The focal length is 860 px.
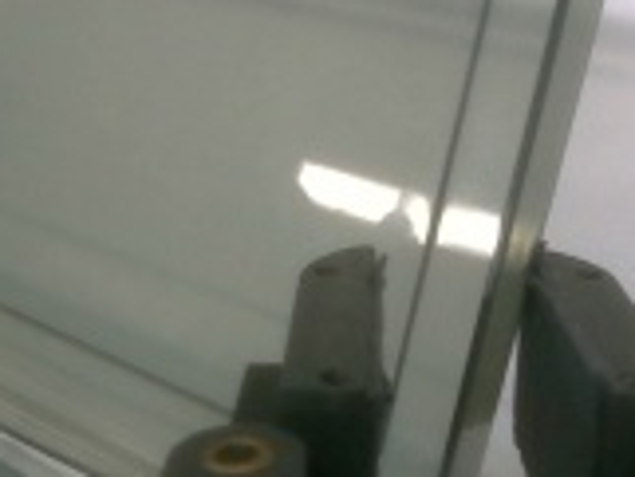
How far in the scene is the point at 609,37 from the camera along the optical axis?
165mm

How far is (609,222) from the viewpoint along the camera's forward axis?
0.15 m

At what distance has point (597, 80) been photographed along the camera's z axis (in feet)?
0.53

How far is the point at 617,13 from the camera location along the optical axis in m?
0.17

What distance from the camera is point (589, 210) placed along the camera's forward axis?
153 millimetres

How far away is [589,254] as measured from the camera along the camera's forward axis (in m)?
0.15

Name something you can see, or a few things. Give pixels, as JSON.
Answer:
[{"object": "raised lid", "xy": [132, 45]}]

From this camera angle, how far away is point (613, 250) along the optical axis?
149 mm
